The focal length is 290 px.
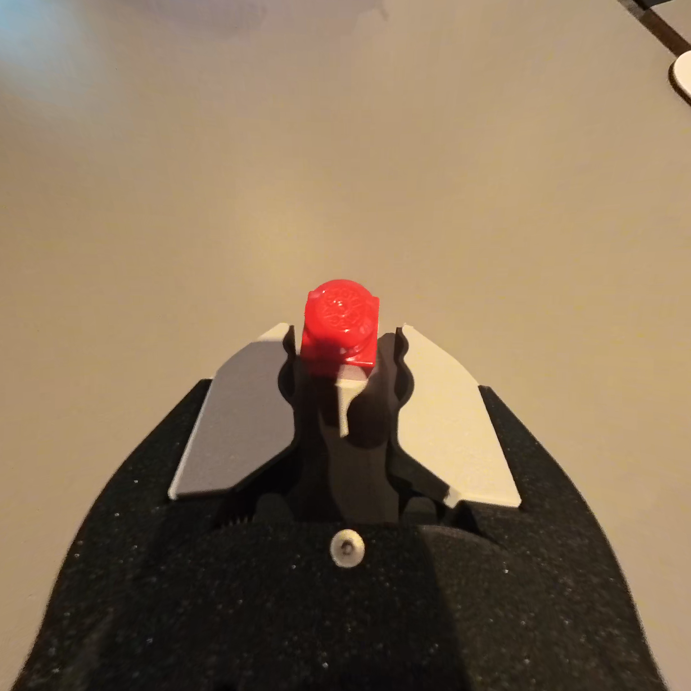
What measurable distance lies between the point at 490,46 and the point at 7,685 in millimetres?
461

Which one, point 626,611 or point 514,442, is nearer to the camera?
point 626,611

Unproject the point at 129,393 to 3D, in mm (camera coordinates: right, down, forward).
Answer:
(-112, 25, 151)

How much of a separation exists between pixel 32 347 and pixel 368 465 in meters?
0.190

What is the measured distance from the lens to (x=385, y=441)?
14.7cm

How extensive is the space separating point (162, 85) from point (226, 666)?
0.311m

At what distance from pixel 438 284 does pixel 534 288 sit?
5.7 centimetres

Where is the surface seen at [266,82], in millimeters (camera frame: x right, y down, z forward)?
(-58, -193, 213)

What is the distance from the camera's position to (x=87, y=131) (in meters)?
0.198

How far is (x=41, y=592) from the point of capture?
12.6 centimetres

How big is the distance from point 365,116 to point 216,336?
0.607 ft

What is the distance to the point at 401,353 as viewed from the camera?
0.112m

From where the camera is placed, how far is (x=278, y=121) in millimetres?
203

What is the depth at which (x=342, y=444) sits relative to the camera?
0.479 ft

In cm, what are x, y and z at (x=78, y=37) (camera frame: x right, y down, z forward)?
(-20.5, -23.6, 22.2)

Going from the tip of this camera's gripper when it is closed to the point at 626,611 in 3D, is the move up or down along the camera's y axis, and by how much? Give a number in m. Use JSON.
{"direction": "down", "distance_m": 0.052}

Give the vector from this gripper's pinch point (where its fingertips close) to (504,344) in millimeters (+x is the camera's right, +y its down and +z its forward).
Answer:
(89, 10, 18)

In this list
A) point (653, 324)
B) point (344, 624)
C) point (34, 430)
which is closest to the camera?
point (344, 624)

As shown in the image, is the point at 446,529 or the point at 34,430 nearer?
the point at 446,529

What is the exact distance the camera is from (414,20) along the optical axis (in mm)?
234

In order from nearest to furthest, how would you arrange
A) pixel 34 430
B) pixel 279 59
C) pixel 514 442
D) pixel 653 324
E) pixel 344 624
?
1. pixel 344 624
2. pixel 514 442
3. pixel 34 430
4. pixel 653 324
5. pixel 279 59

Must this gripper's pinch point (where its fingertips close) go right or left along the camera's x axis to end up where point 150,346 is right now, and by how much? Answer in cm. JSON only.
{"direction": "left", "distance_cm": 10.6}

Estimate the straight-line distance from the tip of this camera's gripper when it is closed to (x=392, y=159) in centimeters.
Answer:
13.0

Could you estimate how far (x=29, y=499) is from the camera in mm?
136

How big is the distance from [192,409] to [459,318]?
0.462 ft

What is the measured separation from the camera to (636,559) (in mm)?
133
